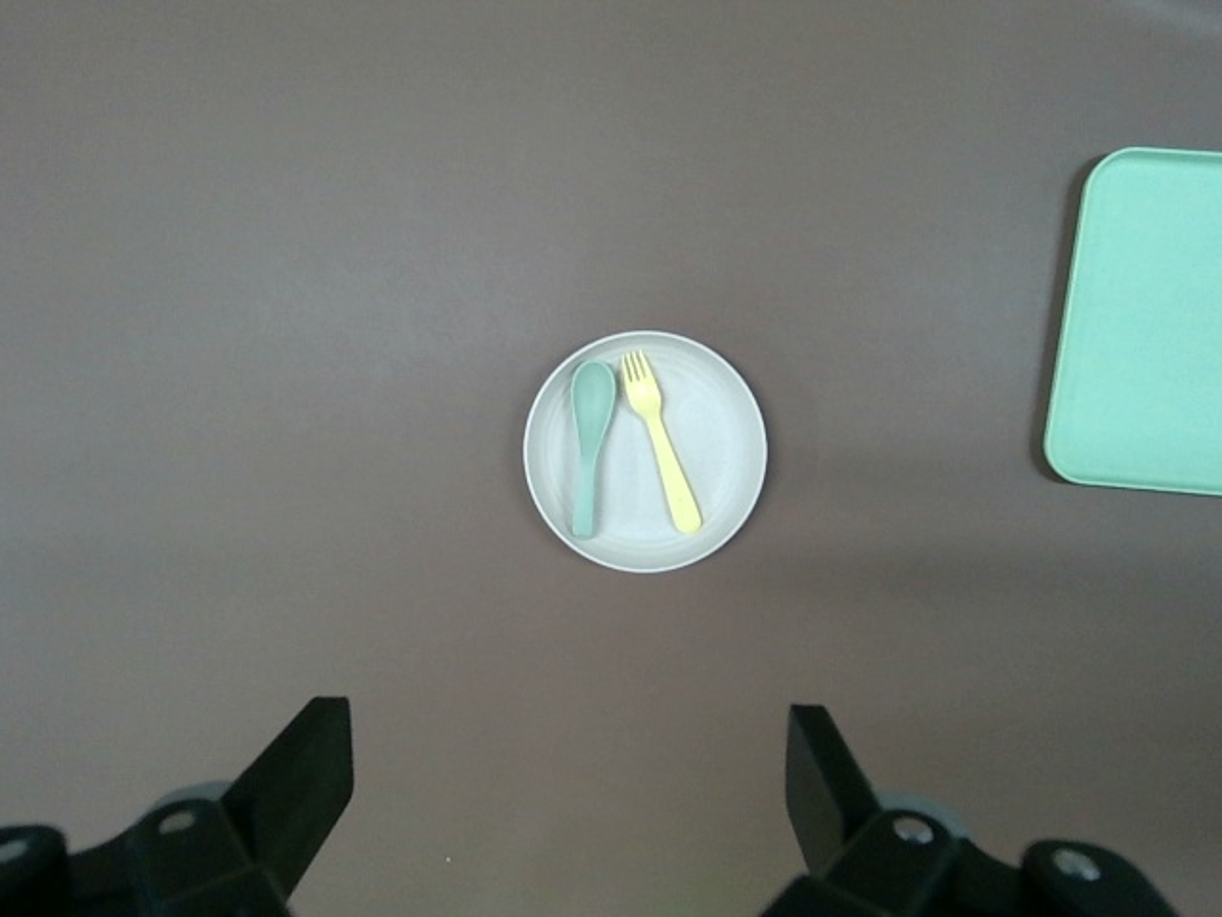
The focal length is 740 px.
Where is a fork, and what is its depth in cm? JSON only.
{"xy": [642, 390], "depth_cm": 61.1}
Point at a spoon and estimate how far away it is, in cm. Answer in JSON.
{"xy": [592, 381], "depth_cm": 61.0}
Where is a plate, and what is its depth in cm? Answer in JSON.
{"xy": [711, 411], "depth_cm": 62.1}
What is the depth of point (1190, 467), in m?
0.600
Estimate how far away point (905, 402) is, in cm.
61.3
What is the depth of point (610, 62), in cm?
59.2
